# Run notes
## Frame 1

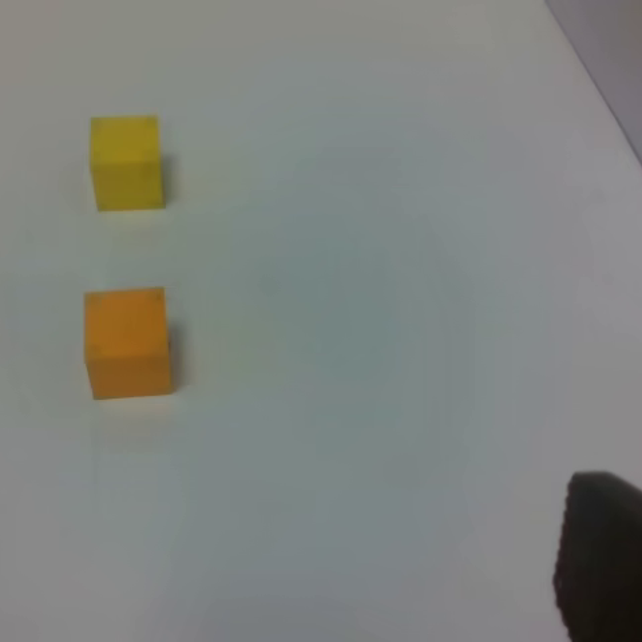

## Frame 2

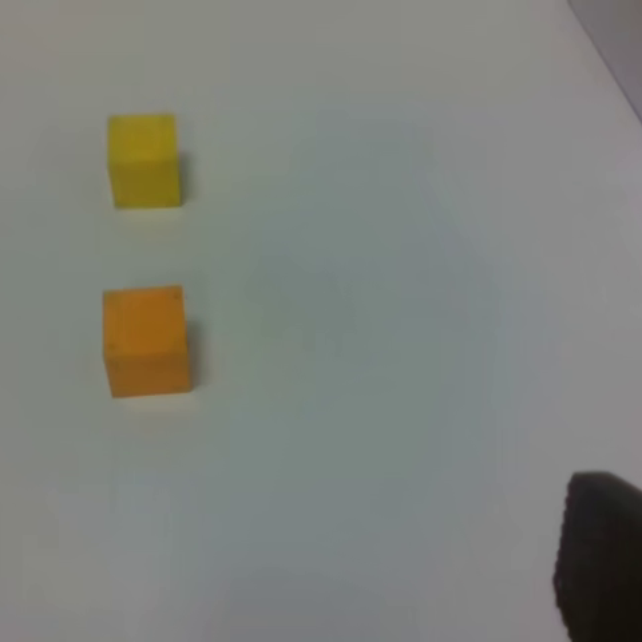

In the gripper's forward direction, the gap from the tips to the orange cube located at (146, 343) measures 9.9 in.
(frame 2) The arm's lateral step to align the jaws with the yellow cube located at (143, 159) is 1.6 in to the left.
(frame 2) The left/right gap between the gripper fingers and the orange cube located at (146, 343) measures 1.4 in to the left.
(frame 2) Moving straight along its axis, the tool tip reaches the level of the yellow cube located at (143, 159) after 14.3 in.
